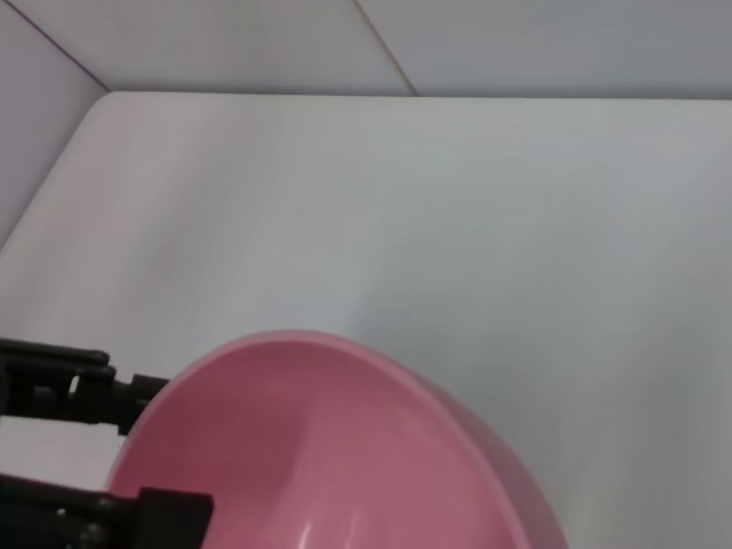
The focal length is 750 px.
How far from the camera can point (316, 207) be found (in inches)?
20.09

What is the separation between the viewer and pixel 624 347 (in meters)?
0.397

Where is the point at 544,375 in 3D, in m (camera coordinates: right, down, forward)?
(0.096, 0.054, 0.408)

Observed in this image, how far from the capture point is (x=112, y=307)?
1.892 feet

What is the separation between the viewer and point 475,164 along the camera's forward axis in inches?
18.47

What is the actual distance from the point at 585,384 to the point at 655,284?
65 millimetres

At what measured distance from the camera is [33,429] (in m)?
0.539

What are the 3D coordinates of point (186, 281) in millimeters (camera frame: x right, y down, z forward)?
(-131, 5, 546)

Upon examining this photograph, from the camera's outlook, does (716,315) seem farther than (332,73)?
No

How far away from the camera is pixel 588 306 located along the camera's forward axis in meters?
0.412

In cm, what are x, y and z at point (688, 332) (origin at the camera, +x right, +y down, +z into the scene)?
(16.4, 2.9, 38.8)

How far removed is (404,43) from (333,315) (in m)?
0.178

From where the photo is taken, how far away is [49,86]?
71.6 centimetres

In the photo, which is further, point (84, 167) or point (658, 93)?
point (84, 167)

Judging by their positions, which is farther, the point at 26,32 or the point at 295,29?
the point at 26,32

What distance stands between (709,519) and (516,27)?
272mm

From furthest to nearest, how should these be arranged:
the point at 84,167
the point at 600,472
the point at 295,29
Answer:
the point at 84,167 > the point at 295,29 > the point at 600,472

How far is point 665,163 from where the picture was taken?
42.2 cm

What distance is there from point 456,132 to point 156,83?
12.73 inches

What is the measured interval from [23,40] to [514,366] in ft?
1.783

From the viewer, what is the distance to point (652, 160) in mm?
425

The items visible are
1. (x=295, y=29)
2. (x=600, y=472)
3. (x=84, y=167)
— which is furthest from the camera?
(x=84, y=167)

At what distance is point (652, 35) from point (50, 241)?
0.509m
